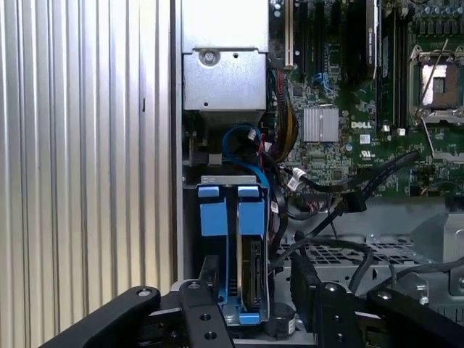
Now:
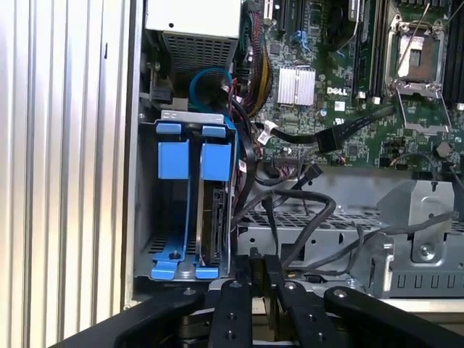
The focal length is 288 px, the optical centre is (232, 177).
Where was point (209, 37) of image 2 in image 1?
[239, 110]
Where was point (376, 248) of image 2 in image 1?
[410, 287]
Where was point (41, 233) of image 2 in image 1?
[95, 272]
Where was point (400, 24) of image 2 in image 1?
[420, 54]
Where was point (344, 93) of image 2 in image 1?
[369, 126]
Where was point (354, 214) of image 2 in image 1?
[387, 242]
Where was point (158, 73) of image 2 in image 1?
[195, 139]
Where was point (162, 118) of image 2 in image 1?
[202, 183]
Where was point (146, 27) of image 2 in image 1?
[185, 108]
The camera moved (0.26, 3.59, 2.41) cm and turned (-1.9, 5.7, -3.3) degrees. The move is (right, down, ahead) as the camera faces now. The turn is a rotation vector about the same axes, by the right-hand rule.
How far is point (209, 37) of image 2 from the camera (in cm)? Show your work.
Same point in image 1: (239, 110)
Lens distortion: small
Corrected for the turn = (239, 110) rotated by (1.9, -5.7, 3.3) degrees = (214, 99)
Parallax in y = 99 - 37 = 62 px
Pixels from centre = 99 - 177 = -78 px
Depth = (focal length · move down - pixels from centre · move ahead) / parallax = (288 · 3.59 - (-78) · 2.41) / 62 = (1033.92 - (-187.98)) / 62 = 1221.9 / 62 = 19.7 cm
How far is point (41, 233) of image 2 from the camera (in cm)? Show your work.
Same point in image 1: (95, 272)
Lens distortion: small
Corrected for the turn = (95, 272) rotated by (1.9, -5.7, 3.3) degrees = (54, 257)
Parallax in y = 257 - 233 = 24 px
Pixels from centre = 257 - 177 = 80 px
Depth = (focal length · move down - pixels from centre · move ahead) / parallax = (288 · 3.59 - 80 · 2.41) / 24 = (1033.92 - 192.8) / 24 = 841.12 / 24 = 35.0 cm
